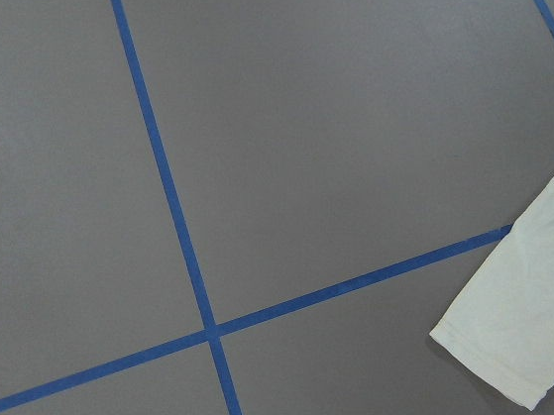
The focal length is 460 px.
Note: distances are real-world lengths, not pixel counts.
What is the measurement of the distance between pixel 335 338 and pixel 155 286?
0.532ft

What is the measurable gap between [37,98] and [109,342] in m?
0.24

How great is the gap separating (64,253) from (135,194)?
80 millimetres

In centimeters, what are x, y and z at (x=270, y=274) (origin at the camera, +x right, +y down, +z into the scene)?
(-0.6, 5.9, 40.3)

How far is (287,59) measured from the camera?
44.8cm

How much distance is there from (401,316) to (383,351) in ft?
0.11

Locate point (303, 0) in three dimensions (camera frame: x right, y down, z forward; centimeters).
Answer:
(2.7, -20.7, 46.2)

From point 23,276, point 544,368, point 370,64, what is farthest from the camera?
point 370,64

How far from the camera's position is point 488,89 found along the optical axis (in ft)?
1.42

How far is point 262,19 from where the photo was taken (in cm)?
45.9

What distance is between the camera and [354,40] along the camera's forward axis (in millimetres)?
450

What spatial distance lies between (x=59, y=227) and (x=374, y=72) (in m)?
0.33

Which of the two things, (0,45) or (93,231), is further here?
(0,45)

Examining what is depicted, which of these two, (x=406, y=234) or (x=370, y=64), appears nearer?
(x=406, y=234)

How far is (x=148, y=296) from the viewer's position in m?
0.40

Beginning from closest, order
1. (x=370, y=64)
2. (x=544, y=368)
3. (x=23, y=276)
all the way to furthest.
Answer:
(x=544, y=368)
(x=23, y=276)
(x=370, y=64)

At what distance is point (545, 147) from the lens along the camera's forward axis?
0.42 metres

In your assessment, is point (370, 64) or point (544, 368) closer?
point (544, 368)

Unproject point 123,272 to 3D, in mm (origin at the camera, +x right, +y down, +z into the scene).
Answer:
(-135, 58, 409)

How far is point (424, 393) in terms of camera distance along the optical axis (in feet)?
1.24

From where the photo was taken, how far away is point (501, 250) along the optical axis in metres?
0.40

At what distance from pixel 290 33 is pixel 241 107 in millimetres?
91

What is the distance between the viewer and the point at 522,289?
1.272ft
